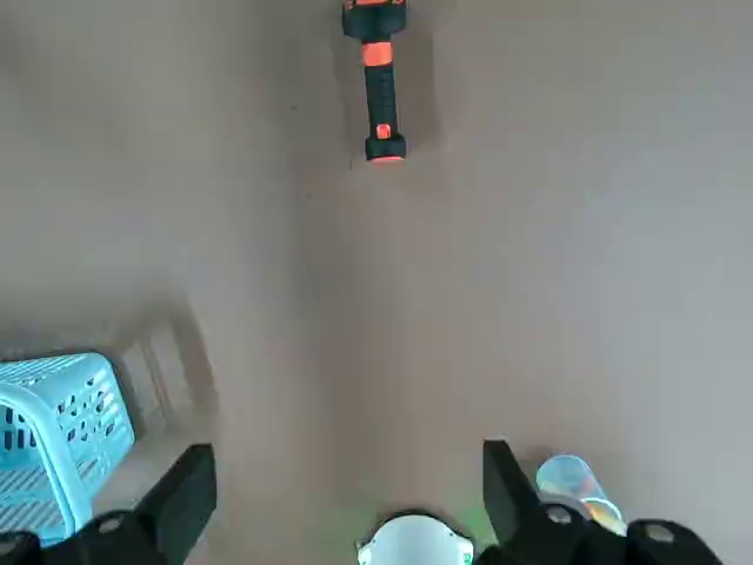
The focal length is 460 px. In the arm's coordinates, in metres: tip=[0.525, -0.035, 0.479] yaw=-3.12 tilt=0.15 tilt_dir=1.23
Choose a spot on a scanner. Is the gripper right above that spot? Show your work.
Scanner: pixel (377, 81)
Spot straight below the gripper: (391, 236)
Offset right in the picture ≈ -0.014 m
Offset up in the picture ≈ 0.180 m
Picture right, in the arm's axes = (cos(yaw), sin(yaw)) = (cos(-3.12), sin(-3.12)) = (-1.000, -0.022)
Picture up, in the arm's axes = (-sin(yaw), cos(yaw)) = (0.022, -1.000)
Move = offset right × picture right + offset up × picture up = -0.014 × (-1.000, -0.022) + 0.180 × (0.022, -1.000) = (0.018, -0.180) m
Target = tip + move = (0.525, -0.035) + (0.018, -0.180) = (0.543, -0.215) m
Distance to move = √(0.018² + (-0.180)²) = 0.181 m
Lined up (within 0.02 m)? 0.181 ≥ 0.02, so no
